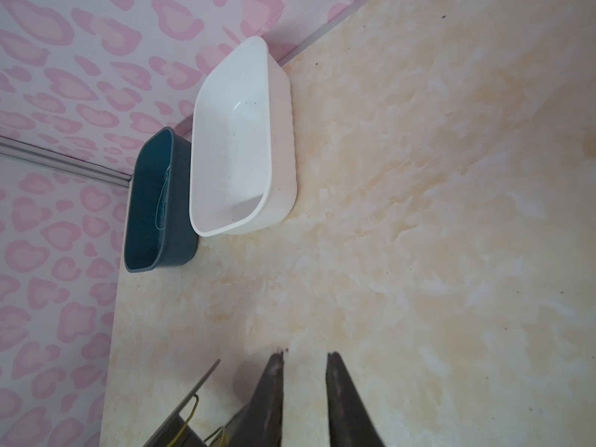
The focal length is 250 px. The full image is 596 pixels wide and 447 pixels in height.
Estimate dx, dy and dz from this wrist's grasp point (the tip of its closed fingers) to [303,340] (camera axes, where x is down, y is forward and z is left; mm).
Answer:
(76, 195, -5)

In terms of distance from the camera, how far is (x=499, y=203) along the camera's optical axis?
0.646 feet

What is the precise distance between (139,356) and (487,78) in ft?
2.280

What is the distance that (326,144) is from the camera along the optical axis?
31.3 cm

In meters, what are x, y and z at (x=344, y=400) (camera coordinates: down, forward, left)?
(0.046, 0.069, -0.013)

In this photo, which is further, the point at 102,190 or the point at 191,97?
the point at 102,190

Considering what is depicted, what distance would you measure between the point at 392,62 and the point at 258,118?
210mm

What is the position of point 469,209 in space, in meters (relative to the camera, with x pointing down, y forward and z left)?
(-0.011, 0.209, -0.146)

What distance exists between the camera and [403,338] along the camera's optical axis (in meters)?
0.224

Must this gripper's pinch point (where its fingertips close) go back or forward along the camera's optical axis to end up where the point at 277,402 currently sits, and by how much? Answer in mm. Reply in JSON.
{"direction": "back", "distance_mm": 22}

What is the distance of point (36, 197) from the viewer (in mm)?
639

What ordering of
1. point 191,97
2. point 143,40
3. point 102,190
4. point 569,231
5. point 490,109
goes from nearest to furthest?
point 569,231, point 490,109, point 143,40, point 191,97, point 102,190

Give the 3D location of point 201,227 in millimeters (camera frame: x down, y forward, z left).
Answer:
(5, 351, 133)

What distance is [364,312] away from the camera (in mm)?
250

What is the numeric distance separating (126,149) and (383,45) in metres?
0.652

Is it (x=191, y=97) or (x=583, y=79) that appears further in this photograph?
(x=191, y=97)

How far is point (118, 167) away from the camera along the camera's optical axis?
29.19 inches

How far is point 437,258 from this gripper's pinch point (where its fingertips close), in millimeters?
175

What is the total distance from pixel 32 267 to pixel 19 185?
18.9 centimetres

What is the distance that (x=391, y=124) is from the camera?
0.866 feet

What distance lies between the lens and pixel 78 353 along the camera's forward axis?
2.124ft

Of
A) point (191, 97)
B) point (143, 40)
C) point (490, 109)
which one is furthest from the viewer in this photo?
point (191, 97)

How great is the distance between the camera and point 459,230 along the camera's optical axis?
0.692ft

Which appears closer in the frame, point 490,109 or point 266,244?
point 490,109

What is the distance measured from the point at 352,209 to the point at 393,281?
0.083 m

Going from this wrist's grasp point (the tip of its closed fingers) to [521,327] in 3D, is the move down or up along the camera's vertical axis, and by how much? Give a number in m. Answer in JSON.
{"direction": "down", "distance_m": 0.019}

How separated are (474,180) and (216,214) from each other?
1.072 ft
